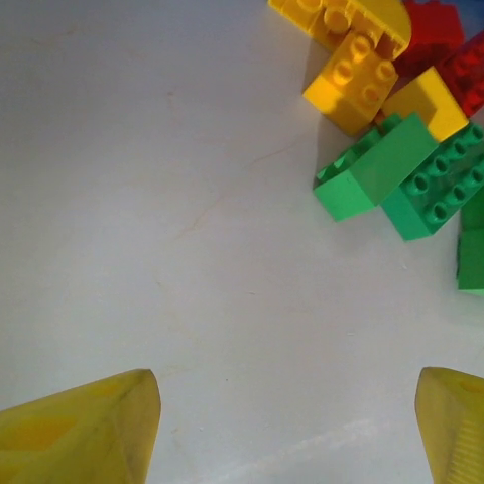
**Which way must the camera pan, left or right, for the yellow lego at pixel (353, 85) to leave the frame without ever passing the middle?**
Left.

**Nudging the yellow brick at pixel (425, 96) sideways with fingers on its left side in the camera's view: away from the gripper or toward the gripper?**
Away from the gripper.

